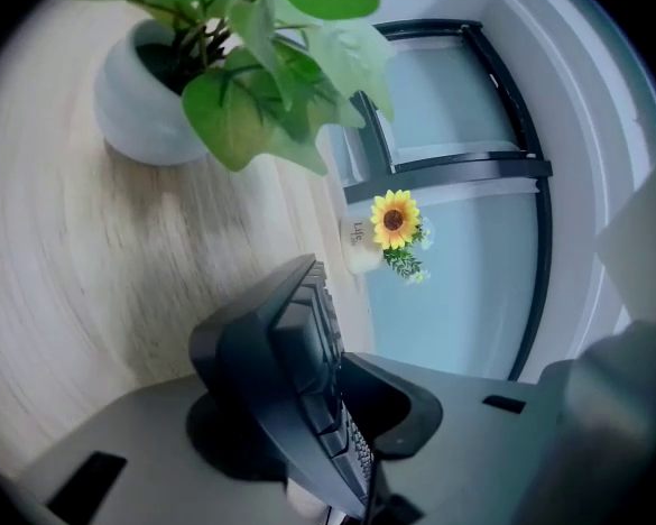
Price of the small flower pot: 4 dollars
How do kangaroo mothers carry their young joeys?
Kangaroo mothers carry their joeys in a pouch.
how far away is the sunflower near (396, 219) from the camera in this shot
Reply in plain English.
Close to 0.279 metres.
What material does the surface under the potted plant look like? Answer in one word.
Wood
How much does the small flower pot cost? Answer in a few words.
4 dollars
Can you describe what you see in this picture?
A dark keyboard stands on its edge on a light wood-grain surface, with a leafy green plant in a white pot and a small pot holding a yellow sunflower nearby.
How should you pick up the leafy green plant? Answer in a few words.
Hold the pot, not the leaves.
